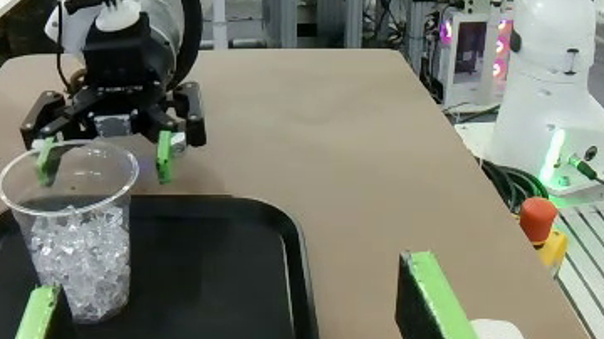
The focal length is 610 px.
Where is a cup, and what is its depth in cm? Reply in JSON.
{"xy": [93, 244], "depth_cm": 36.9}
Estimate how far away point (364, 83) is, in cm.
76.8
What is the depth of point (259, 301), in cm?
41.8
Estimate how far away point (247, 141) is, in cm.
63.6
